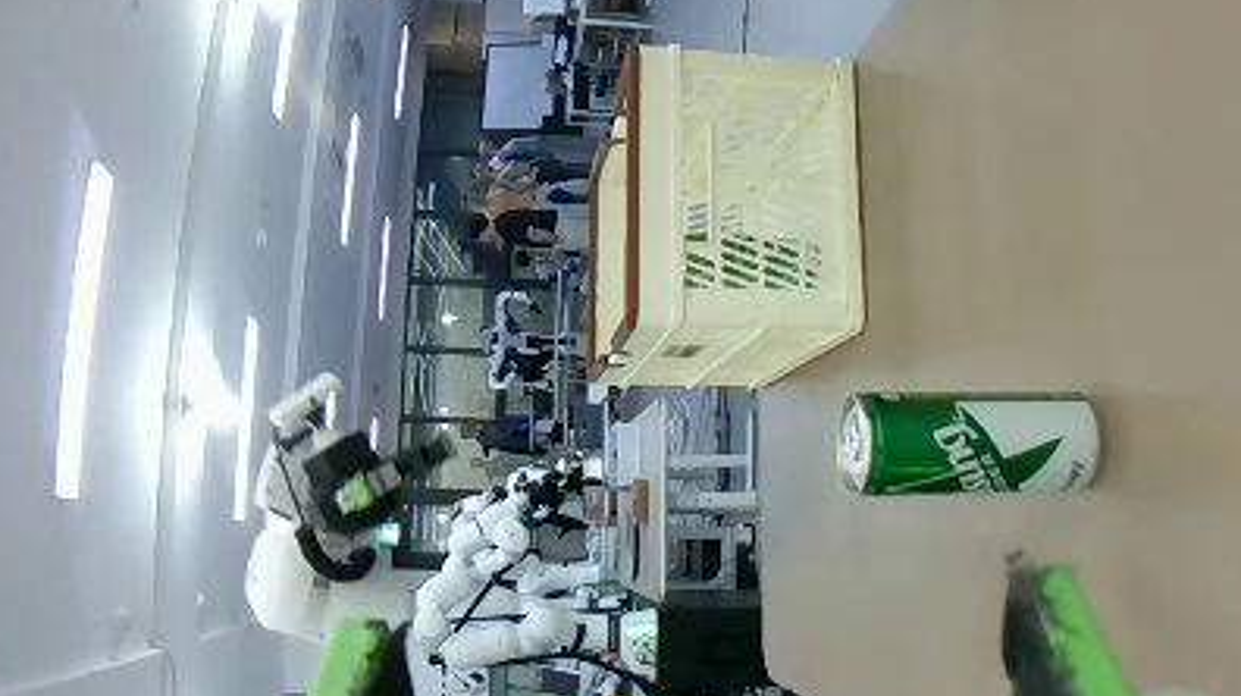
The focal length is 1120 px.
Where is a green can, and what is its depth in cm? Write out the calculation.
Location: (963, 440)
Edges: (835, 445), (1101, 445)
Size in the image = 1101 - 835 = 266 px
Actual size: about 14.3 cm
Depth = focal length * actual size / size in the image = 1120 * 14.3 / 266 = 60.2 cm
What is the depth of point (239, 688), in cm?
416.2
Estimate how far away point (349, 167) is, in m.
4.674
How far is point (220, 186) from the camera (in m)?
3.974
